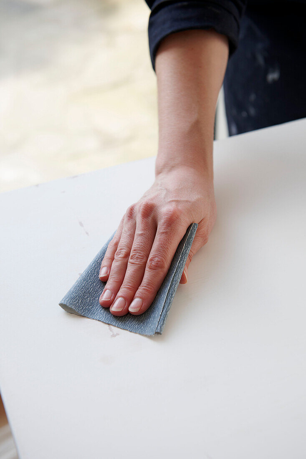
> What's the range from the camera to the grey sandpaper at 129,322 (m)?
The camera is 0.50 m from the grey sandpaper at 129,322.
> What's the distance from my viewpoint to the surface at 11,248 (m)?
0.58 m or so.
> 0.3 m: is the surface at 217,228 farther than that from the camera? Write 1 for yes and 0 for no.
1
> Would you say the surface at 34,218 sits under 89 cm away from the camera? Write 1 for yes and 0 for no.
1
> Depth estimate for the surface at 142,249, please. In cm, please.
About 53 cm from the camera.
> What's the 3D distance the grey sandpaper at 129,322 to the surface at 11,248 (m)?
0.17 m
